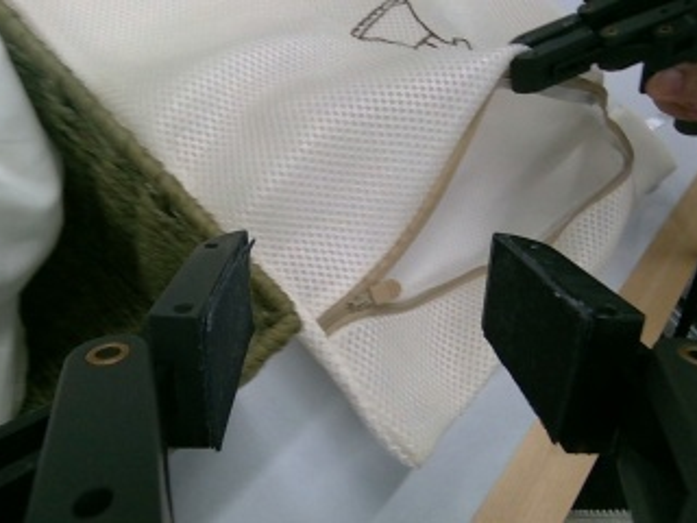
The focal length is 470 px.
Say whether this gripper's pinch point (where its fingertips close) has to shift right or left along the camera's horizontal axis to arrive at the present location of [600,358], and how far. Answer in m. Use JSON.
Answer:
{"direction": "right", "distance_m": 0.034}

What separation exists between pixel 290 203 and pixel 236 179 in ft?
0.10

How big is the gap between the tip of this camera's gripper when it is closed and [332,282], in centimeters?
12.3

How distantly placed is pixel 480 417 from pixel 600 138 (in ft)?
0.81

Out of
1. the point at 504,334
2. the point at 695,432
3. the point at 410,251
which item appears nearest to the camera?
the point at 695,432

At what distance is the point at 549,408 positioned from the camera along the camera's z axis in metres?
0.08

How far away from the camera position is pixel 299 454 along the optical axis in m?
0.24

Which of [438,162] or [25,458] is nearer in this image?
[25,458]

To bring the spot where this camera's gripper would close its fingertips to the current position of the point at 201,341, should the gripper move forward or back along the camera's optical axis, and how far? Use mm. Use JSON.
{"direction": "back", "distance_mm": 42}

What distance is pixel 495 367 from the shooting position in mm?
292

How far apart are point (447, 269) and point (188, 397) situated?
0.818ft

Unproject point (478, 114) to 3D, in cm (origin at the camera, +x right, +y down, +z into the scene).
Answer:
(6.9, -7.9, 25.7)

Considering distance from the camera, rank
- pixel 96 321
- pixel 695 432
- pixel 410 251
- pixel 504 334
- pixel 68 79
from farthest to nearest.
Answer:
pixel 410 251 → pixel 96 321 → pixel 68 79 → pixel 504 334 → pixel 695 432

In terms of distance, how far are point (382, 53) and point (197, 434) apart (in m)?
0.27

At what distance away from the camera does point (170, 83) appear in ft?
0.79

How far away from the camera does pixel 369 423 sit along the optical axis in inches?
9.23

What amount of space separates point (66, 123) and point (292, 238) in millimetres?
110

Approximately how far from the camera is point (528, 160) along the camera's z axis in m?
0.36

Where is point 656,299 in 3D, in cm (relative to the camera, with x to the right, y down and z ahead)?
(24.8, 3.1, 39.3)

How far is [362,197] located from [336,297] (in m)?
0.05

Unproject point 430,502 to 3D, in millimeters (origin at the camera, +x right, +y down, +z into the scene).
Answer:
(43, 127, 250)

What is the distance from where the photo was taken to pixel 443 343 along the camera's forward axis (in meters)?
0.28

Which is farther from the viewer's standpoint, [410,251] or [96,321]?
[410,251]

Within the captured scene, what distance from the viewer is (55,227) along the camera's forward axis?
0.16 meters

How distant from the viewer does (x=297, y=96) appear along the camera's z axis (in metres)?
0.24

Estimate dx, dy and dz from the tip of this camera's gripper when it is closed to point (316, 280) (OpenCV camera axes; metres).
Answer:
(-0.019, 0.007, 0.121)

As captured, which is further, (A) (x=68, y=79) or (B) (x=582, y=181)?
(B) (x=582, y=181)
